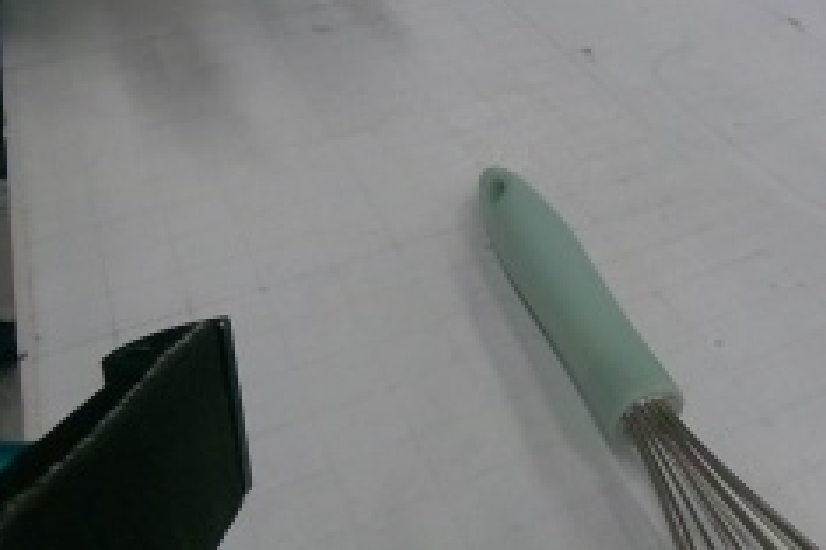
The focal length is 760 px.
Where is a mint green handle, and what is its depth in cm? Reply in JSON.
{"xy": [617, 373], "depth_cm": 19.8}
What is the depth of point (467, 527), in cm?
19.6
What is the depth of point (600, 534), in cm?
19.5
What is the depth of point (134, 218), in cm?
27.9
